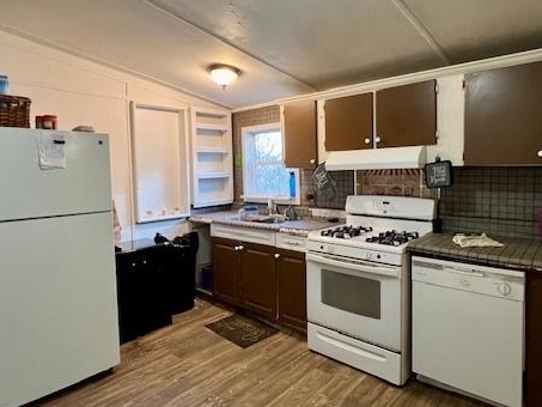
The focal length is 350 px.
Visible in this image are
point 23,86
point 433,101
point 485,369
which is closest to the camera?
point 485,369

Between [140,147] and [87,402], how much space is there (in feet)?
7.52

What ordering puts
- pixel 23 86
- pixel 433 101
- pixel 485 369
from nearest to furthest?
pixel 485 369, pixel 433 101, pixel 23 86

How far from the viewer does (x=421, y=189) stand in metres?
2.73

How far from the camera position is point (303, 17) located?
2141mm

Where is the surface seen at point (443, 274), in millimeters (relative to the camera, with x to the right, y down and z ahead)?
(1052, 429, 2040)

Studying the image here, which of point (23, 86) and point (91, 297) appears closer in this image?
point (91, 297)

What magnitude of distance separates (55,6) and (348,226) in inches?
104

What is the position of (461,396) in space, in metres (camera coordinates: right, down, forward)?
(1.20, 1.20, 2.13)

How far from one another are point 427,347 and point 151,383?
6.06 feet

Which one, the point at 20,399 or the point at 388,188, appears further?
the point at 388,188

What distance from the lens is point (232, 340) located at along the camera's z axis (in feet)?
9.85

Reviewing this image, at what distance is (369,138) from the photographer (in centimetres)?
267

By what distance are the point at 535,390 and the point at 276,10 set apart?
104 inches

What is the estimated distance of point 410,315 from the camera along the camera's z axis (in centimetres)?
226

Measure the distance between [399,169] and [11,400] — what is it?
293 cm

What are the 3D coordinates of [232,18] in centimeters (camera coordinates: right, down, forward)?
(-25, -123, 227)

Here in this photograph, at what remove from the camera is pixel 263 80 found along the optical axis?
3.27 metres

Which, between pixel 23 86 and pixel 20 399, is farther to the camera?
pixel 23 86

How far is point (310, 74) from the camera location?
3.01 m

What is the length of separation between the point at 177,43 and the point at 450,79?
6.79 feet

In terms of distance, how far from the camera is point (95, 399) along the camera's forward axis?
92.7 inches

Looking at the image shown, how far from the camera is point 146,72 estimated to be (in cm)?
344
